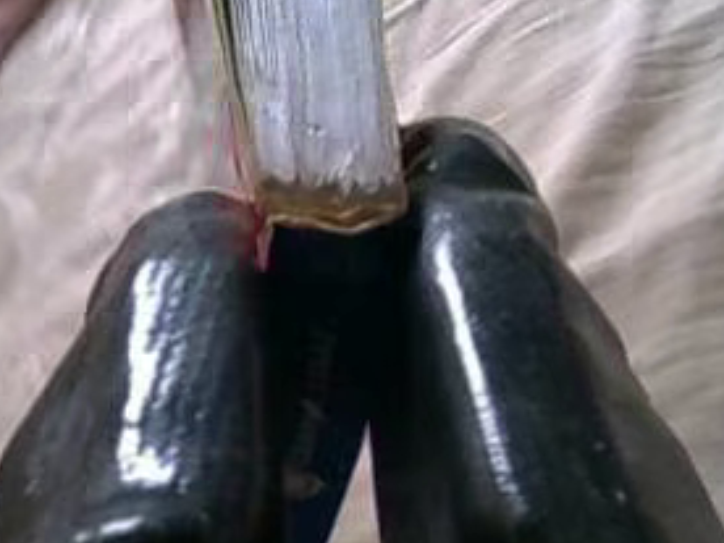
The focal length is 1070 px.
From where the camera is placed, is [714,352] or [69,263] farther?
[69,263]

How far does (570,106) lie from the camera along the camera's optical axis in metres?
0.413

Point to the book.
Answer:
(292, 1)

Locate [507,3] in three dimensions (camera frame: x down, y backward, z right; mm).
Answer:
(-117, -485, 63)

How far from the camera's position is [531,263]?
0.074m

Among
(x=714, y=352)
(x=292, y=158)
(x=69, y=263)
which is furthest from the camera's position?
(x=69, y=263)

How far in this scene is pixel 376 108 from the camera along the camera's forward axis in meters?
0.081

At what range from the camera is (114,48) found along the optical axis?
78.9 centimetres

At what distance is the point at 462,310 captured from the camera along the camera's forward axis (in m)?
0.071

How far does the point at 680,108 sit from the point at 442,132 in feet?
0.996

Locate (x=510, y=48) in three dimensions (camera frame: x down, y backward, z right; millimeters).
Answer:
(-93, -464, 61)

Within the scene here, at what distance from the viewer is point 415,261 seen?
0.077 metres

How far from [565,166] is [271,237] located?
32.8 centimetres

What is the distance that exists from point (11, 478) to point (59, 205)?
0.651 meters

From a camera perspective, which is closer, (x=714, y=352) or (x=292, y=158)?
(x=292, y=158)

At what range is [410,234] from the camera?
0.261ft

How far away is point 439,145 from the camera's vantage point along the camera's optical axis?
0.291 feet
